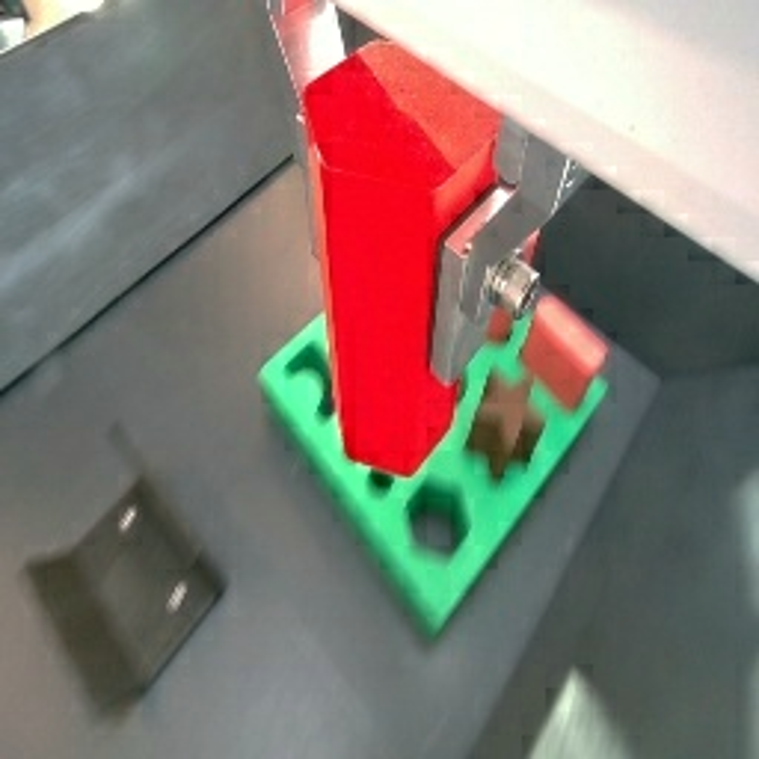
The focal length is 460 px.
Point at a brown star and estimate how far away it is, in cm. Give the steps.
Pixel: (505, 428)
Edge pixels: (475, 414), (539, 438)
Size in pixels = sqrt((539 - 475)**2 + (438 - 414)**2) = 68 px
Real size ~ 5.3 cm
Distance from the camera = focal length * real size / size in pixels = 460 * 5.3 / 68 = 35.9 cm
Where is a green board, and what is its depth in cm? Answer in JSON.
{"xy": [455, 487], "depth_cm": 38.5}
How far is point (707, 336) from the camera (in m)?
0.438
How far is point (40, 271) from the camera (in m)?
0.491
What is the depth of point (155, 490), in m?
0.374
